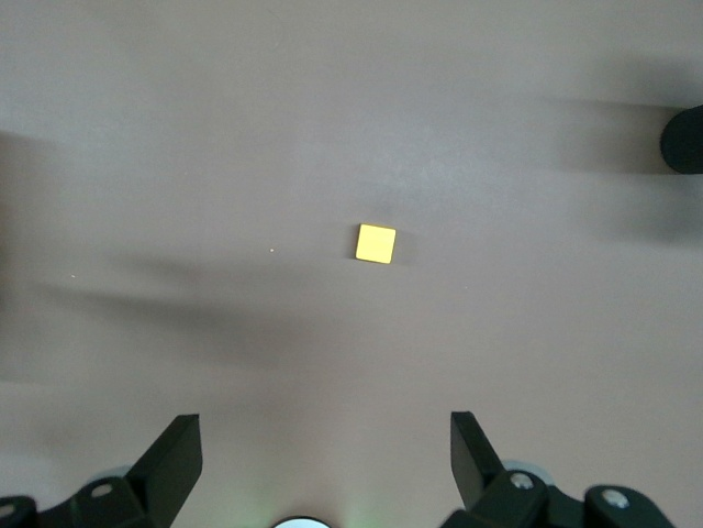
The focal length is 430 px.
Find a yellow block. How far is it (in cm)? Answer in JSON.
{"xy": [377, 239], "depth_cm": 60.2}
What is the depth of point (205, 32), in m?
0.609
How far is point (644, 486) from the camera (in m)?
0.703
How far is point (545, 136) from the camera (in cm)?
62.5
